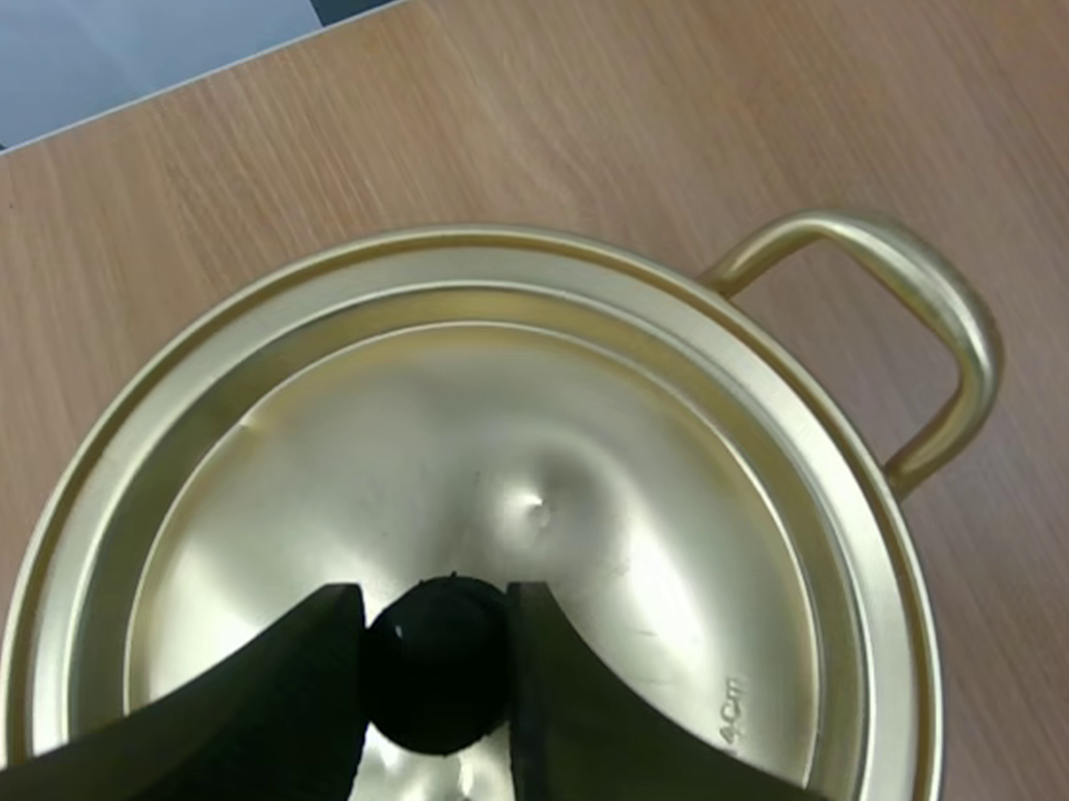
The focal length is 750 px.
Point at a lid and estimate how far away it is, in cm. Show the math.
Location: (500, 406)
Opposite edges: (70, 469), (921, 583)
Size in pixels = √((921 - 70)² + (583 - 469)²) = 859 px
Actual size ≈ 16.4 cm
Depth = focal length · actual size / size in pixels = 750 · 16.4 / 859 = 14.3 cm
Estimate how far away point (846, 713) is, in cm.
13.4
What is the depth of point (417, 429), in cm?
15.1
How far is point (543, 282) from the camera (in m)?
0.152
